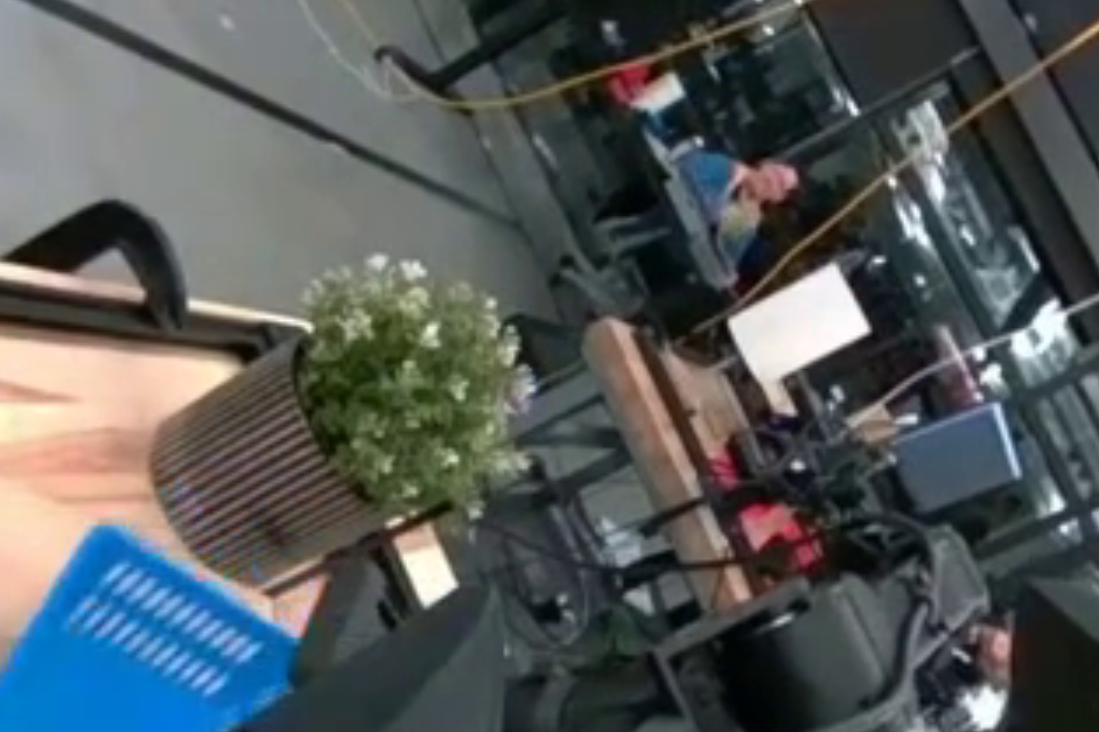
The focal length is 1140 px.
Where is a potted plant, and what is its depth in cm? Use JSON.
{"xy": [351, 432], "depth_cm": 67.4}
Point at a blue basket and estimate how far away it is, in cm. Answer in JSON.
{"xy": [148, 660], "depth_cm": 52.0}
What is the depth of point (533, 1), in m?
4.672
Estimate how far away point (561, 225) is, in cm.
465.5
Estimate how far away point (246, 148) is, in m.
3.022
